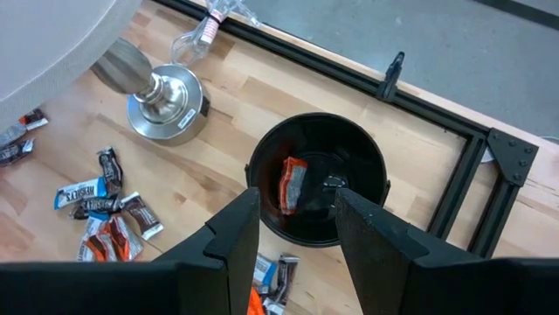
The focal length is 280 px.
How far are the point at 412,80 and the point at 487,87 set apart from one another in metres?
0.322

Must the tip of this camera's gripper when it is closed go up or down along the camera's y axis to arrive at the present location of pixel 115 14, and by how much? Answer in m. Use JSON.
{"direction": "up", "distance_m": 0.107}

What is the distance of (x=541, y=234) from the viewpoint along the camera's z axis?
0.372 m

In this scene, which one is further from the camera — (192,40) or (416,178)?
(192,40)

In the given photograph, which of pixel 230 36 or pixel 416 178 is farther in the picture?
pixel 230 36

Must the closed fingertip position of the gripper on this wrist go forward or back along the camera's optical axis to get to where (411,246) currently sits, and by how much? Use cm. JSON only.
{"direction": "back", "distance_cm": 4.5}

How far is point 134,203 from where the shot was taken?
17.25 inches

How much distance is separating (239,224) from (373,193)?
0.923 ft

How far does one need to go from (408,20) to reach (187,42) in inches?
49.85

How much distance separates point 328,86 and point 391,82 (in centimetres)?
9.4

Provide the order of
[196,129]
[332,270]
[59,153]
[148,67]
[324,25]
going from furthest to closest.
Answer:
1. [324,25]
2. [59,153]
3. [196,129]
4. [332,270]
5. [148,67]

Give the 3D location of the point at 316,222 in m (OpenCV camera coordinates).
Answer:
(0.053, 0.094, 0.402)

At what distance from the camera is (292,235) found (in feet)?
0.999

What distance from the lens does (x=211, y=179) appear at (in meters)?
0.441

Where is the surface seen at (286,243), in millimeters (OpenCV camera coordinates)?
(10, 125, 406)

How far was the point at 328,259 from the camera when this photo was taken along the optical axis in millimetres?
395

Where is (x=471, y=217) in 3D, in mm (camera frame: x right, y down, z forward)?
(263, 84, 385)

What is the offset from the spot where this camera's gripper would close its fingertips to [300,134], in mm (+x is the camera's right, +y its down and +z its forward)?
(17, -46, 256)

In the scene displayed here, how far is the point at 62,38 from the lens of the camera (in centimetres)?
16.6

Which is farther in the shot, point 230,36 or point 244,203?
point 230,36

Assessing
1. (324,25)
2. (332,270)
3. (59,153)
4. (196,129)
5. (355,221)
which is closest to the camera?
(355,221)

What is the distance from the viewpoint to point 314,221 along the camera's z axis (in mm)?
404

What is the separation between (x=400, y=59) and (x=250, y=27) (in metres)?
0.244

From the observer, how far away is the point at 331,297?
1.260 ft

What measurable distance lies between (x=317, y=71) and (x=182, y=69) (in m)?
0.216

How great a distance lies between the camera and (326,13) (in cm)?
142.4

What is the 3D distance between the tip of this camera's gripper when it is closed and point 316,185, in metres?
0.310
